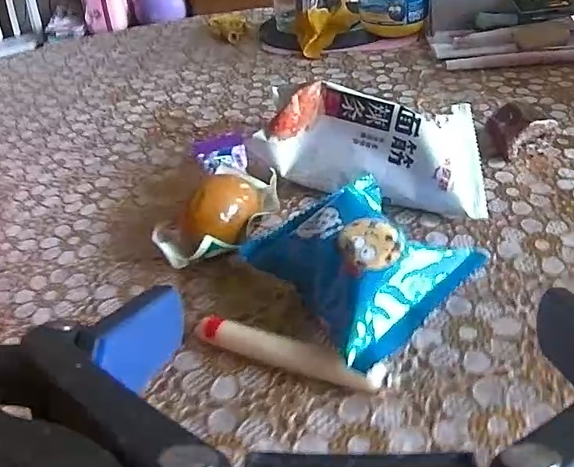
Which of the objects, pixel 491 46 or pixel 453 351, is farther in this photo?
pixel 491 46

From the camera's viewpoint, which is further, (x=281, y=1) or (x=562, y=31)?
(x=281, y=1)

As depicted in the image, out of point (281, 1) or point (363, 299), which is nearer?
point (363, 299)

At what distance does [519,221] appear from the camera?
0.883 ft

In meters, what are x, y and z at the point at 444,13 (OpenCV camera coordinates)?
(0.132, -0.187, 0.460)

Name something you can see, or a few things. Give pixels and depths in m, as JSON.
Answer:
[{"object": "small purple packet", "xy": [220, 151], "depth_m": 0.308}, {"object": "dark brown candy", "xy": [520, 126], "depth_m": 0.298}, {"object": "wrapped round brown snack", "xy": [220, 208], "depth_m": 0.267}, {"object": "blue cookie packet", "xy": [368, 274], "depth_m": 0.206}, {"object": "thin sausage stick", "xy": [290, 352], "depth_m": 0.215}]

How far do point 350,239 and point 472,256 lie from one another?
1.87 inches

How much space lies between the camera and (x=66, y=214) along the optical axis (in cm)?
33.3

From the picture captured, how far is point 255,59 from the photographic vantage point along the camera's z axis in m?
0.487

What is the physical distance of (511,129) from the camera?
0.302 m

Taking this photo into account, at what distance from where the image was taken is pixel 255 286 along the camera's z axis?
0.861 ft

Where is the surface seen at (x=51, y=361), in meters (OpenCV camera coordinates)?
(-0.037, 0.020, 0.084)

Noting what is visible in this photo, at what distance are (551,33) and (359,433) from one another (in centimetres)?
37.3

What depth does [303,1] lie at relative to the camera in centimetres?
45.9

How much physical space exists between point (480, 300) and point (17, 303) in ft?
0.725

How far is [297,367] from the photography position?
21.3 cm

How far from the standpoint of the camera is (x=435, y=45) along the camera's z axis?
44.9cm

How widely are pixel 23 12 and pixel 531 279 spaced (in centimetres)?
195.3
